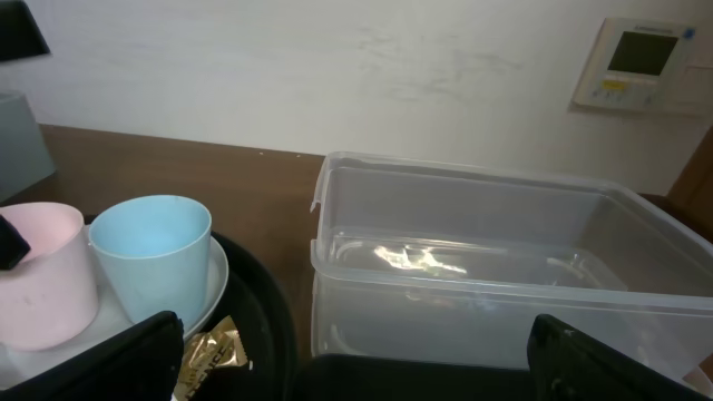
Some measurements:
To tap the pink cup @ 48,287 on the edge farthest from the gripper, which edge should the gripper aim for, left or right as seen by the camera?
Answer: left
If the camera were level and pointing due north, would the blue cup @ 149,234 be toward the east or west?
Answer: west
If this photo were cropped to just its left half, would most of the blue cup @ 149,234 survive the crop?
Answer: yes
